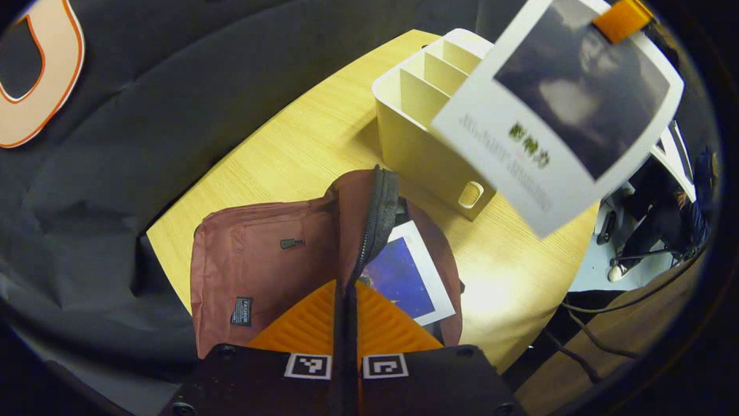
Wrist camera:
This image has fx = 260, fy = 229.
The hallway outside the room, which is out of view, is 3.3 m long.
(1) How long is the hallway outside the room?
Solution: The hallway outside the room is 3.3 m long.
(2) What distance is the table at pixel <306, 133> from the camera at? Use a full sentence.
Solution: From the viewpoint of this photo, the table at pixel <306, 133> is 536 mm away.
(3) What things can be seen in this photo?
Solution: Bag, table, divided organizer, picture cards, gripper, cables
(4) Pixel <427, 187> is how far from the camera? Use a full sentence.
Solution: Measured from the camera, pixel <427, 187> is 455 mm away.
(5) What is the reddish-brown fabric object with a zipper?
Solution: It is a backpack lying open.
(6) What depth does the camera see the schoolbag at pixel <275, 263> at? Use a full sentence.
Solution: The distance between the lens and the schoolbag at pixel <275, 263> is 328 mm.
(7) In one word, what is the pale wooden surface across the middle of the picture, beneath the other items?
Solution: Table
